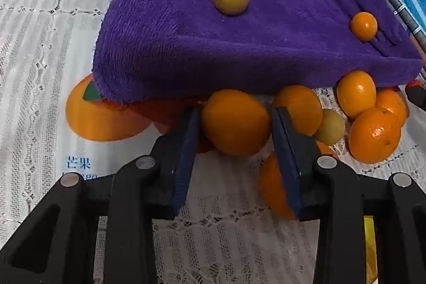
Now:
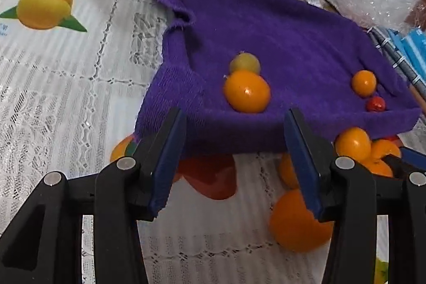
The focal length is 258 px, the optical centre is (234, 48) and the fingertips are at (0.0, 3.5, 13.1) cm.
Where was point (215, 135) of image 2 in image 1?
[192, 67]
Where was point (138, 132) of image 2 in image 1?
[97, 68]
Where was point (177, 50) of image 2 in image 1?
out of view
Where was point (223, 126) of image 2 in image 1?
[202, 57]
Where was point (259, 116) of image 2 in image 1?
[247, 47]
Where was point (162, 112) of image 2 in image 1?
[124, 39]
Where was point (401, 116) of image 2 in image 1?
[404, 65]
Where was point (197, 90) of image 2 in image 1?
[168, 10]
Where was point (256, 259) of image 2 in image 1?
[243, 228]
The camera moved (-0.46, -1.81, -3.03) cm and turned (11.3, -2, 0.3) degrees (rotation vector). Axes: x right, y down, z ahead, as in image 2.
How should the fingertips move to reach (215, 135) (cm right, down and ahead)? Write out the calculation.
Match in image 1: (192, 67)
Lens distortion: small
Without the rotation = (192, 67) rotated by (-11.3, 2, -0.3) degrees = (200, 120)
Shift in x = 200 - 215 = -15 px
Pixels from centre = 200 - 234 = -34 px
Depth = (focal length * move right - pixels from centre * move ahead) / shift = (258 * (-0.46) - (-34) * (-3.03)) / (-15) = (-118.68 - 103.02) / (-15) = -221.7 / (-15) = 14.8 cm
Right of the camera ≈ -1.2 cm
Down from the camera ≈ 5.2 cm
From the fingertips = (right, down, depth) - fingertips = (-1.2, 5.2, 14.8) - (0.0, 3.5, 13.1) = (-1.2, 1.7, 1.7) cm
Between the fingers? no
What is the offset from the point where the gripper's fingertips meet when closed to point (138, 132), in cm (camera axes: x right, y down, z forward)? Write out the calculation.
Match in image 1: (97, 68)
Lens distortion: too large to triangulate
Depth ≈ 13.6 cm
Right of the camera ≈ -5.6 cm
Down from the camera ≈ 4.9 cm
From the fingertips = (right, down, depth) - fingertips = (-5.6, 4.9, 13.6) - (0.0, 3.5, 13.1) = (-5.6, 1.4, 0.5) cm
Between the fingers? no
